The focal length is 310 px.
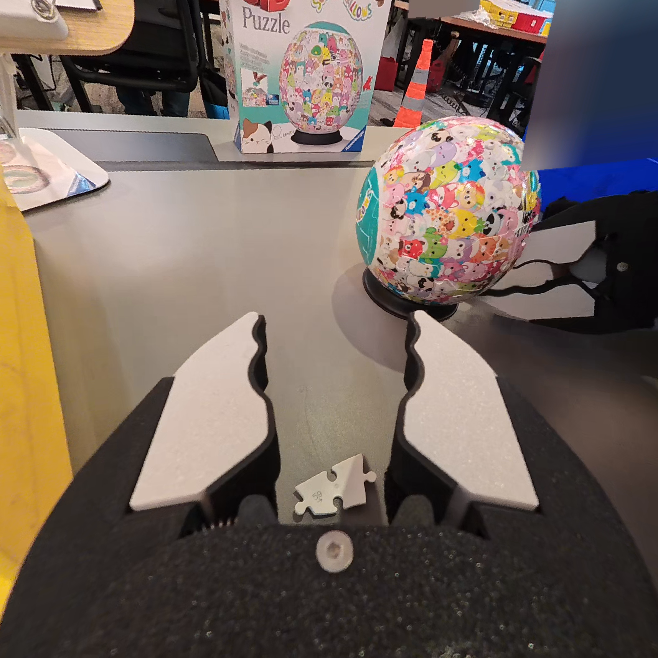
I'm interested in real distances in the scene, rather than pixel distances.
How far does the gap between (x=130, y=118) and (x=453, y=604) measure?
0.607m

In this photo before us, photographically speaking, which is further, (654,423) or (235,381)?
(654,423)

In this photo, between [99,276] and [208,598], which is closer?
[208,598]

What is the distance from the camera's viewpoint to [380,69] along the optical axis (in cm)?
368.7

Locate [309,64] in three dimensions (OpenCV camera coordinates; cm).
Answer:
(-2.3, -32.6, 39.0)

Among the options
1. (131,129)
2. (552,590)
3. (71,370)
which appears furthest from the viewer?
(131,129)

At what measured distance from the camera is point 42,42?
0.757 ft

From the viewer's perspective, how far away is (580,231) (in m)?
0.210

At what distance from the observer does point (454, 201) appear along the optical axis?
0.577 ft

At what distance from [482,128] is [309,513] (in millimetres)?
234

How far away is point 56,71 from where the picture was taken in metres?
2.316

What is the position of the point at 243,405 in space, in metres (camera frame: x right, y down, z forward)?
(-0.022, 0.020, 0.081)

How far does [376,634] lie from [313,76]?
0.509 metres

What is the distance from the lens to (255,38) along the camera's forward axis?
0.352 metres

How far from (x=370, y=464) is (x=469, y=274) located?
0.133 meters

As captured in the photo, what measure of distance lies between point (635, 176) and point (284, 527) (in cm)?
49.9

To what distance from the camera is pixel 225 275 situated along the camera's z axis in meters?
0.265

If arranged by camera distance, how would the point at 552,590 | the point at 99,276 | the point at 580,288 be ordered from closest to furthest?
the point at 552,590 < the point at 580,288 < the point at 99,276

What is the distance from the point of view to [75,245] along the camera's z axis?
26.3cm

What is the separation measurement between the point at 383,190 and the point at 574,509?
18.6 centimetres

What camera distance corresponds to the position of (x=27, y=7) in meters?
0.210

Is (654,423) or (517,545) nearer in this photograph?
(517,545)

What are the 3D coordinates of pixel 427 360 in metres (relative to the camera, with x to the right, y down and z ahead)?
(0.031, 0.010, 0.095)
